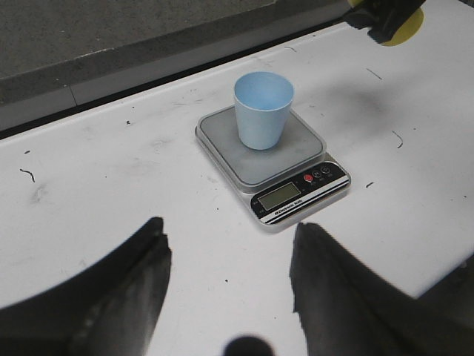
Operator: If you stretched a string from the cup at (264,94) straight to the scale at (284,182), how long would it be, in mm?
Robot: approx. 119 mm
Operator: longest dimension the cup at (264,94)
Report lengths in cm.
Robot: approx. 10 cm
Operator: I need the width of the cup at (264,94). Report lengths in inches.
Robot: approx. 3 in
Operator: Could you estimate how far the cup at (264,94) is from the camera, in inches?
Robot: approx. 19 in
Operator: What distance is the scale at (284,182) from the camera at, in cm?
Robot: approx. 48 cm
